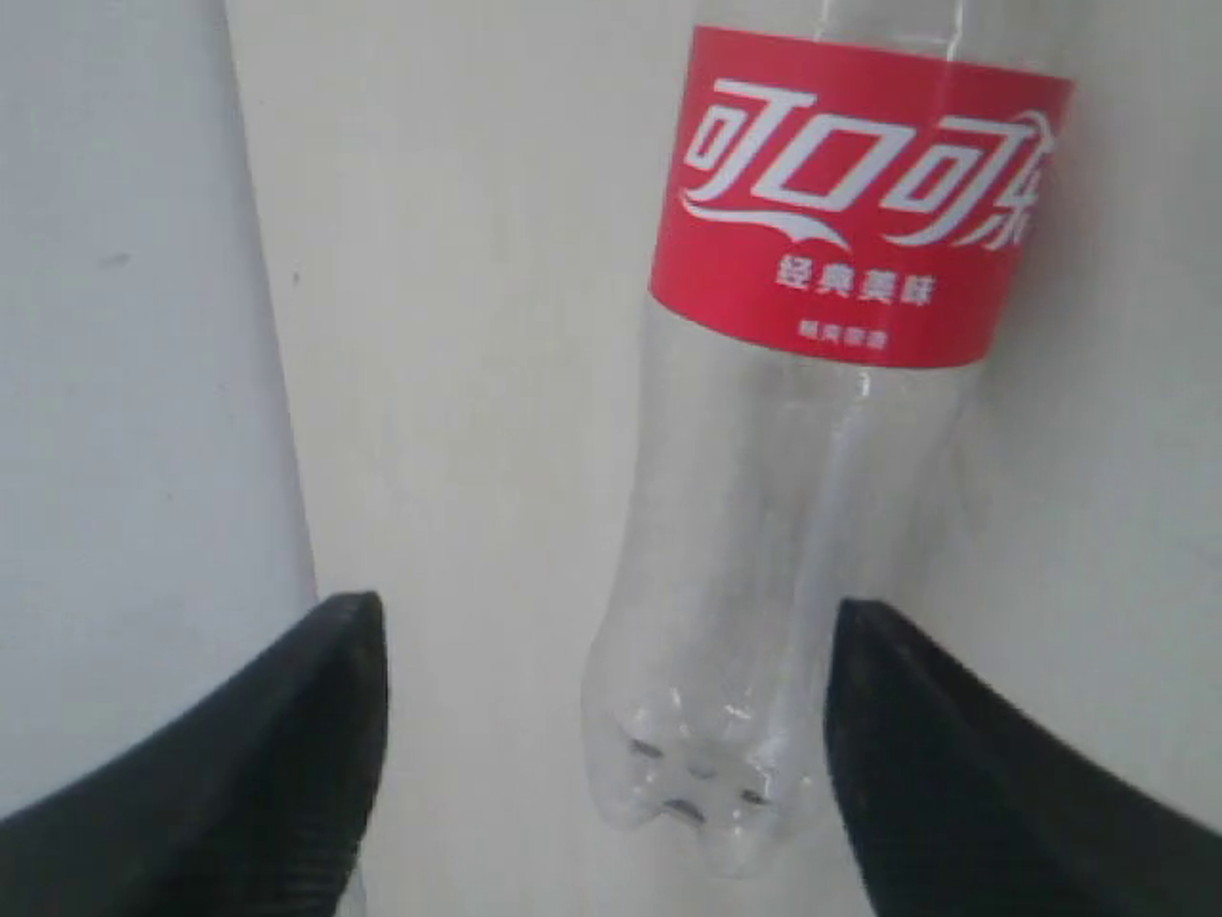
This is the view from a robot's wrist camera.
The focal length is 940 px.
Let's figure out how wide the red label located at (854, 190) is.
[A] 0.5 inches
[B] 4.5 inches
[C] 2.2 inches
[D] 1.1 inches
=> C
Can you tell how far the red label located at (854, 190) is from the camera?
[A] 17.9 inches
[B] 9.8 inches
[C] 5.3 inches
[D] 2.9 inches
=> C
